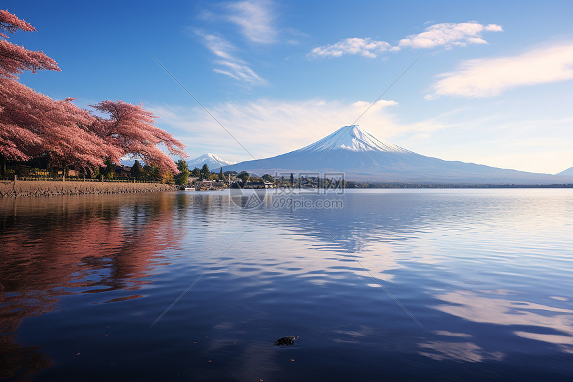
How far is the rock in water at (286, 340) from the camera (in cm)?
482.4
